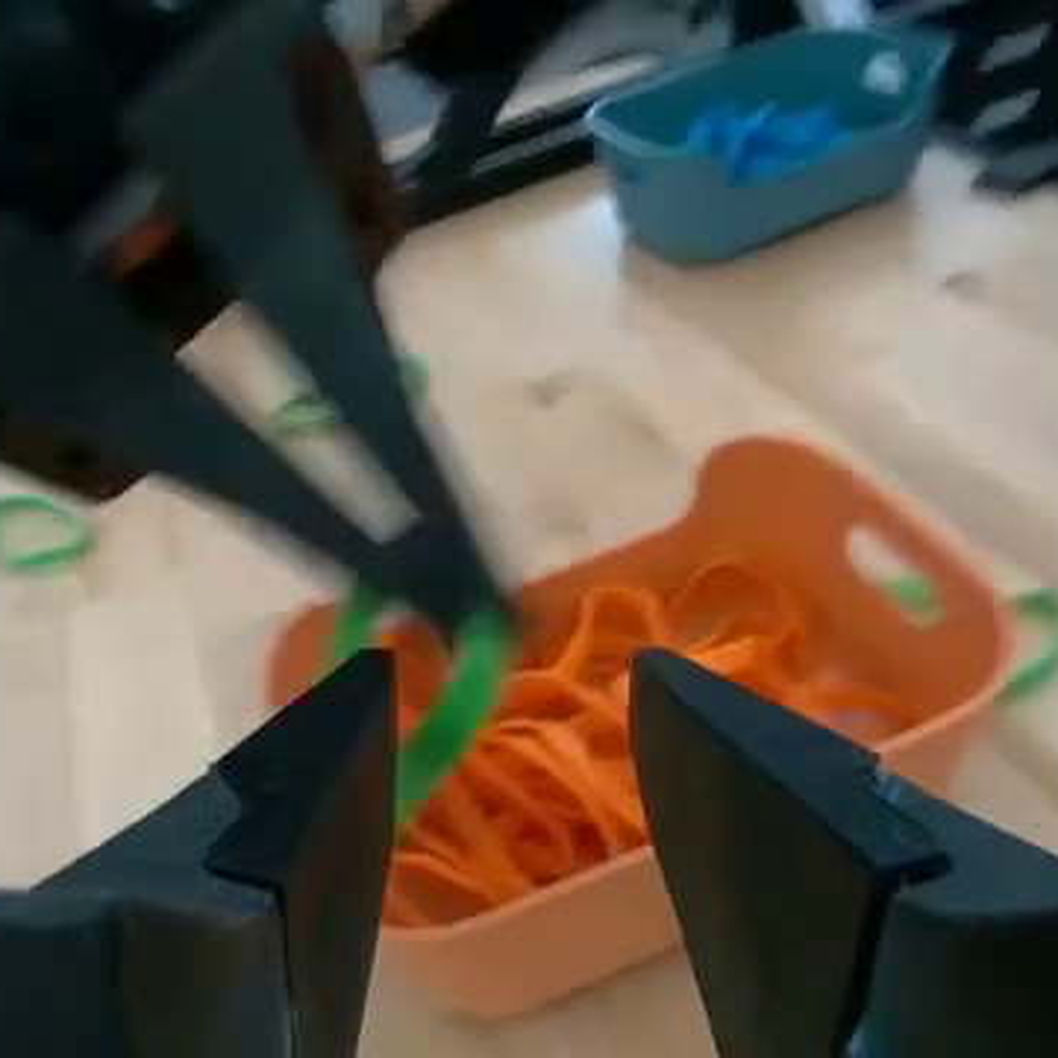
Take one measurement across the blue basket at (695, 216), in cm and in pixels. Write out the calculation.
Actual size ≈ 15.5 cm
Opposite edges: (615, 196), (938, 78)
Size in pixels = √((938 − 615)² + (196 − 78)²) = 344 px
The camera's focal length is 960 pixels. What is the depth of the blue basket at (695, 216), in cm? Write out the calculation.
Distance = focal length × actual size ÷ size in pixels = 960 × 15.5 ÷ 344 = 43.3 cm
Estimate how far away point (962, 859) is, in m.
0.061
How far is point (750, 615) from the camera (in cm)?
26.2
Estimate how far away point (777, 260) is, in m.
0.441
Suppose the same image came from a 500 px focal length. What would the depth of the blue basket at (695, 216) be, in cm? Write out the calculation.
Distance = focal length × actual size ÷ size in pixels = 500 × 15.5 ÷ 344 = 22.5 cm
